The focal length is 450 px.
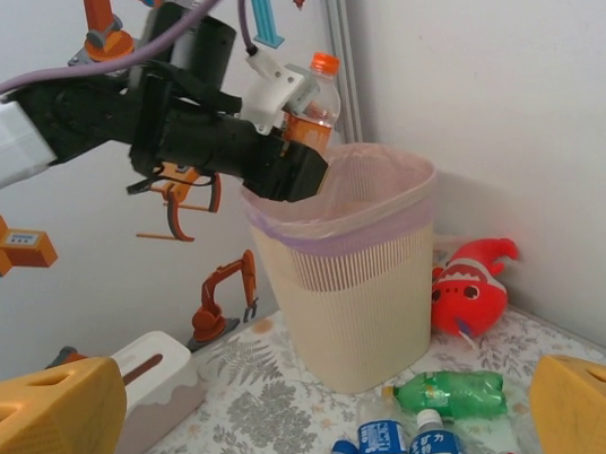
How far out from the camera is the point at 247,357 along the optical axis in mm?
776

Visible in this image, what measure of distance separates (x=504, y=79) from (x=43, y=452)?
731 millimetres

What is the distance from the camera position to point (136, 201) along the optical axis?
741mm

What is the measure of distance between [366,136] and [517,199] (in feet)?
1.184

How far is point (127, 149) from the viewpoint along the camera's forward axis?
27.81 inches

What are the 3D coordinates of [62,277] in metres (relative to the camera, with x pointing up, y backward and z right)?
(-0.078, -0.712, -0.374)

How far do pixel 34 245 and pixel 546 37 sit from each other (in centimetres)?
78.9

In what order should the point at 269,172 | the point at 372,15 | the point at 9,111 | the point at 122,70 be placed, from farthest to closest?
the point at 372,15 → the point at 269,172 → the point at 122,70 → the point at 9,111

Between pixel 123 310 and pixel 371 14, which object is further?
pixel 371 14

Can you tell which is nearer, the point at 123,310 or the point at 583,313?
the point at 583,313

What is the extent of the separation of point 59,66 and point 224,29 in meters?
0.383

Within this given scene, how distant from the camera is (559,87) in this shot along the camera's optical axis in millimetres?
594

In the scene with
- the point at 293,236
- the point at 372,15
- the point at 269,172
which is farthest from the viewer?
the point at 372,15

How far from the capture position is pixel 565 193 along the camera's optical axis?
64.5 centimetres

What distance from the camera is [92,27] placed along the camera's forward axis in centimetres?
63.4

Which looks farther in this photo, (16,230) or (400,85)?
(400,85)

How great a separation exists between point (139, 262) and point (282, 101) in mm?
470

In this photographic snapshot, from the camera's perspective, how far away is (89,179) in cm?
69.1

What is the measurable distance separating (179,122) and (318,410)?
0.466m

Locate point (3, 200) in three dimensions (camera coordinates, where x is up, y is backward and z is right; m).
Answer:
(0.037, -0.637, -0.417)

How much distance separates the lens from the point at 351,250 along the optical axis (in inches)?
20.75

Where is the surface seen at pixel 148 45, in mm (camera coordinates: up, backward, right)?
(137, -336, -116)

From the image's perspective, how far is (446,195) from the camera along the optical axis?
2.813ft
